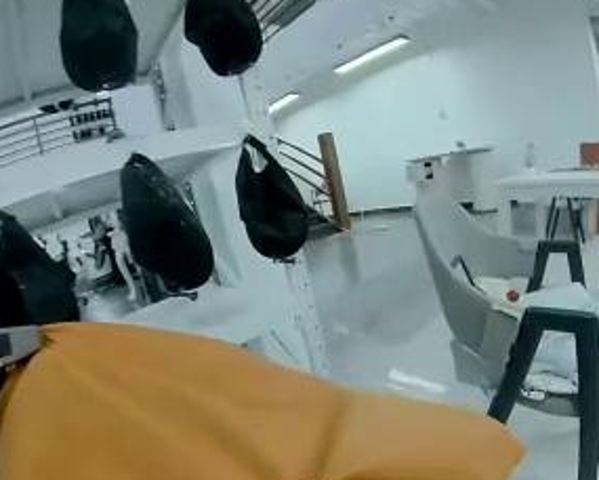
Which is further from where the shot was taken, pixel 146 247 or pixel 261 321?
pixel 261 321

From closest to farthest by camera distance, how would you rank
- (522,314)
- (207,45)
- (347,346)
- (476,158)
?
(522,314)
(207,45)
(347,346)
(476,158)

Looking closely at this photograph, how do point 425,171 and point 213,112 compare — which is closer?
point 213,112

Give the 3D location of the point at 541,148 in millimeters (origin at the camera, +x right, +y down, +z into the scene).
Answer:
(2659, -1187, 3118)

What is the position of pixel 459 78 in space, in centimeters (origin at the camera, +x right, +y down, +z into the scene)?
(185.9, -204.3, 360.1)

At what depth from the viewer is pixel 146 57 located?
100.9 centimetres

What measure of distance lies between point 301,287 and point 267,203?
8.81 inches

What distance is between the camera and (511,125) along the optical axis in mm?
3297

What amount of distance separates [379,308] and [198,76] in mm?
1516

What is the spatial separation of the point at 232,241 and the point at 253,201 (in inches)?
19.62

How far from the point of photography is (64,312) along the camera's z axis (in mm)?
439

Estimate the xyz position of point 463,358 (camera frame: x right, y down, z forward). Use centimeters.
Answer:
(33.8, 23.0, 56.4)

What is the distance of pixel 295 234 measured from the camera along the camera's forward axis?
68.0 centimetres

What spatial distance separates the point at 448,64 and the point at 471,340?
4.21 metres

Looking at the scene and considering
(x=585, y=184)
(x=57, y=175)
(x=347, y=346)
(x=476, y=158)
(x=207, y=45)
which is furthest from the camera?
(x=476, y=158)

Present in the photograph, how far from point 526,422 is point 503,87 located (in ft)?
12.48

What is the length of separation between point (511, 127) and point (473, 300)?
150.47 inches

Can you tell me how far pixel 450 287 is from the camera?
533mm

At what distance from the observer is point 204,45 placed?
2.123ft

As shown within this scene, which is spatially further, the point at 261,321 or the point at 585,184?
the point at 585,184

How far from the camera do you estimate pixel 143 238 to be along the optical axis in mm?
497

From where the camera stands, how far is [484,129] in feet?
11.53

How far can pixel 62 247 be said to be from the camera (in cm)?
411.3
